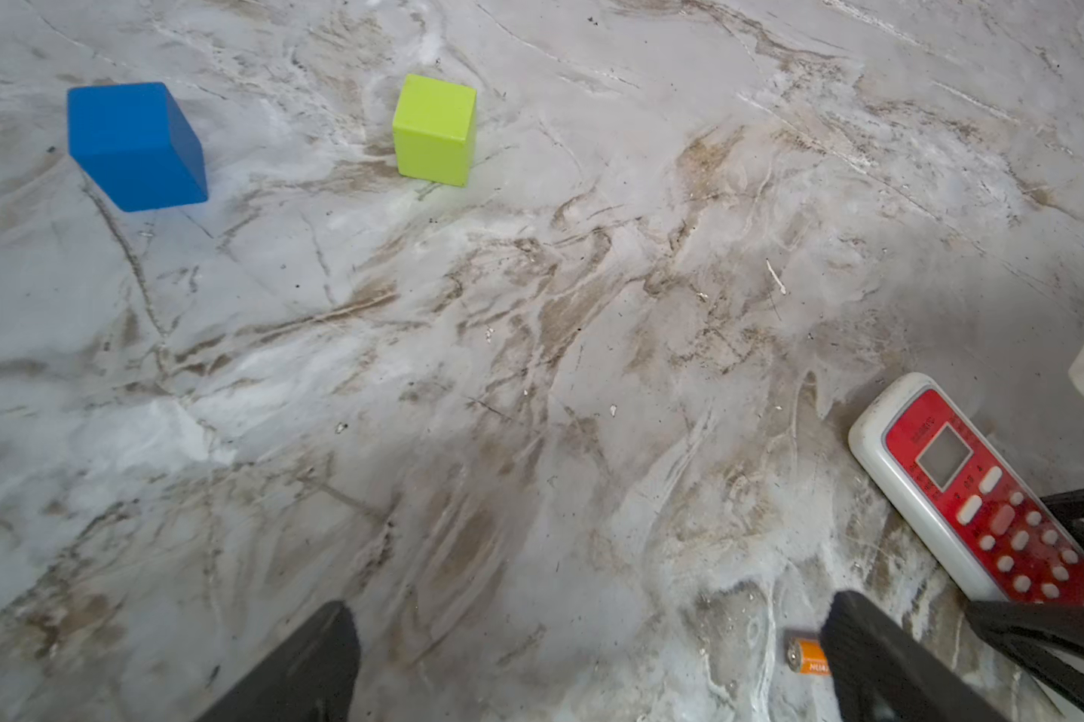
The width across the green cube at (x=436, y=105) works out to 0.033 meters.
Of the pair the green cube at (x=436, y=105) and the battery at (x=803, y=648), the one farther out is the green cube.
